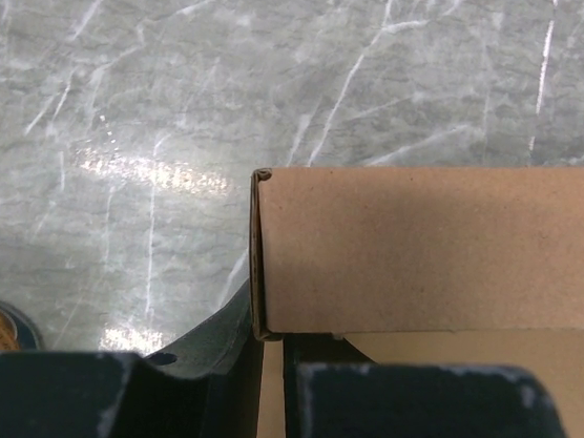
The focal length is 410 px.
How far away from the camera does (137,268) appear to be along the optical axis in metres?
0.221

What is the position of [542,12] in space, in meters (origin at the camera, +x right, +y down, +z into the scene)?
(0.162, -0.133, 0.268)

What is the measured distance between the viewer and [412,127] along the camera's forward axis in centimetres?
25.0

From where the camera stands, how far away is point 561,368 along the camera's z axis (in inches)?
8.11

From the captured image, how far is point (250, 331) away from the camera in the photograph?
0.092m

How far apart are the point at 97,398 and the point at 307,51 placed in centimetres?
23.9

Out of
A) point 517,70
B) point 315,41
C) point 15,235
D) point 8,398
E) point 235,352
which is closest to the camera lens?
point 8,398

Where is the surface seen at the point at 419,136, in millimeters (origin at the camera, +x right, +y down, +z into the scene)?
(77, -50, 250)

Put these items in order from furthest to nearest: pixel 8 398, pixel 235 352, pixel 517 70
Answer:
pixel 517 70
pixel 235 352
pixel 8 398

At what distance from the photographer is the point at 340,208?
0.089 meters

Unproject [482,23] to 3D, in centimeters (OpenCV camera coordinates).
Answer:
(12.0, -12.2, 26.0)

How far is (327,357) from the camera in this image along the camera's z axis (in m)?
0.075

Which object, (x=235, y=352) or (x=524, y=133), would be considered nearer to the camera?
(x=235, y=352)

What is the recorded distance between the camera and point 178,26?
23.0 centimetres

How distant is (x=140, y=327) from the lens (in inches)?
8.67

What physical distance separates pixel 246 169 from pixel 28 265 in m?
0.125

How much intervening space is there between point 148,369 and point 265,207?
5.8cm

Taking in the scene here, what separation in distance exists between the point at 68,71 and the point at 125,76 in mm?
29

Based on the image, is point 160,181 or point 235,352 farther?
point 160,181

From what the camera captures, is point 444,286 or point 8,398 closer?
point 8,398

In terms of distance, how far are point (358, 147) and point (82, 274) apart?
0.555 feet

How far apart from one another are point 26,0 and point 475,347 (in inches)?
11.55

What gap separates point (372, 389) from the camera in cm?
3.2
